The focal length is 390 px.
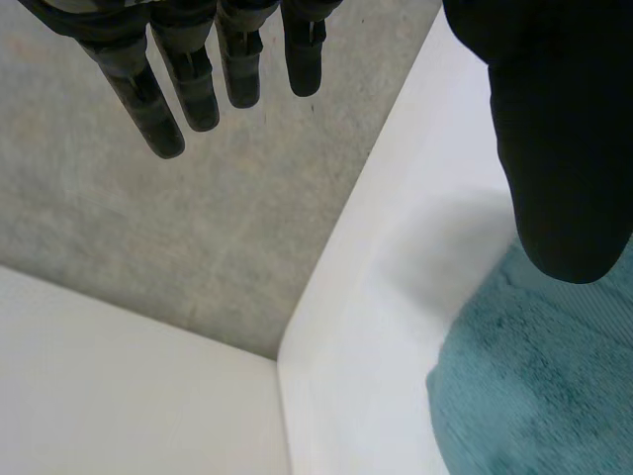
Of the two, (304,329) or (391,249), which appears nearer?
(391,249)

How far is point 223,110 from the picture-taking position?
506 mm

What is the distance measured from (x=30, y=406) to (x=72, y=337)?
0.110m

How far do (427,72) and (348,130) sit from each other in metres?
0.125

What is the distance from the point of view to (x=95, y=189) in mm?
501

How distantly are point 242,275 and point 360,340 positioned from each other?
0.260 meters

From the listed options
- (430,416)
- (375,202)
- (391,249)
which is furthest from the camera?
(375,202)

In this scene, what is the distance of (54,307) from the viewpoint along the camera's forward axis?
0.462m

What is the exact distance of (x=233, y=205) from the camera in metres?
0.536

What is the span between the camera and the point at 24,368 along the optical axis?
0.357 m

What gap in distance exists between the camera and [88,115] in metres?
0.480

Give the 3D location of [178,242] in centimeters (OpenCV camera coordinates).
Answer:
(-19.2, 0.3, 53.6)

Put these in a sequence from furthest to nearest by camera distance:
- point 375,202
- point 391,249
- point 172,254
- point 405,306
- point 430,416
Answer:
point 172,254 > point 375,202 > point 391,249 > point 405,306 > point 430,416

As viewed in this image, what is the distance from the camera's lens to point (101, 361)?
411mm

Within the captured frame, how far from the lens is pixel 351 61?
1.701 ft

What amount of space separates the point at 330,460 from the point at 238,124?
40.5 centimetres

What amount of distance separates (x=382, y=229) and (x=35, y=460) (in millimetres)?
349

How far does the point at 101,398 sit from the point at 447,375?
12.62 inches

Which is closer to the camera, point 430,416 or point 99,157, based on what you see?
point 430,416

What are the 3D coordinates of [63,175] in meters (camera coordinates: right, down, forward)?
(-0.324, -0.083, 0.491)

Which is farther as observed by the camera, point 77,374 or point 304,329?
point 304,329

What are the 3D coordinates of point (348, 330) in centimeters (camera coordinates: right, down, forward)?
(3.1, 8.7, 38.1)

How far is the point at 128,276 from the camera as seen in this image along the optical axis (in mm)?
535
